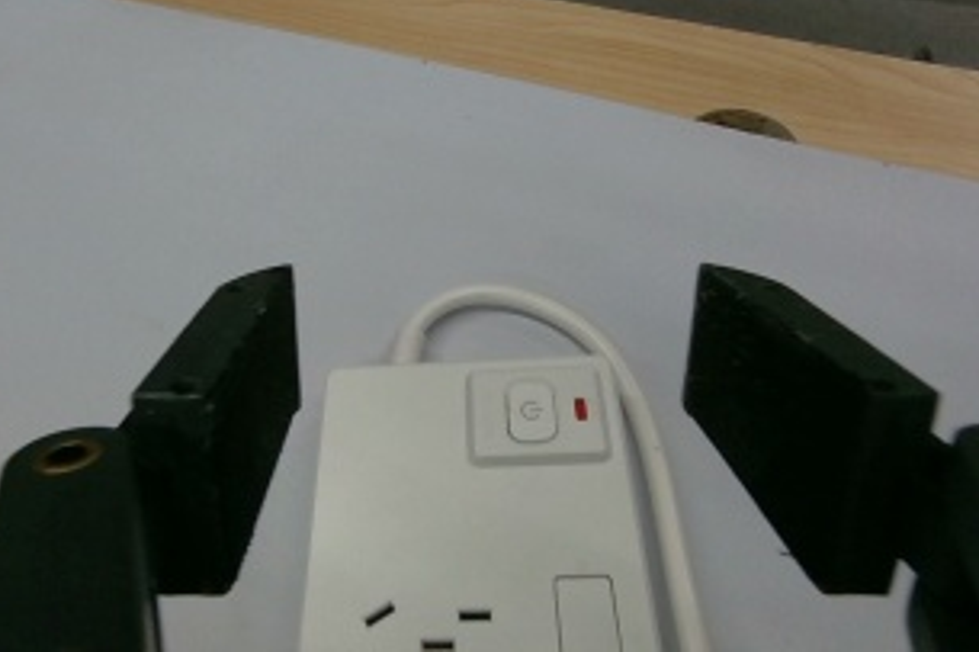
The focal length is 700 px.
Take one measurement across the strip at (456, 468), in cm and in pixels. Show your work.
Real span ≈ 9.8 cm
Edges: (319, 468), (666, 468)
Span in pixels = 666 − 319 = 347 px
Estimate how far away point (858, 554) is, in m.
0.072
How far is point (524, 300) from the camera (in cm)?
24.3
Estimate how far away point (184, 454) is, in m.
0.071
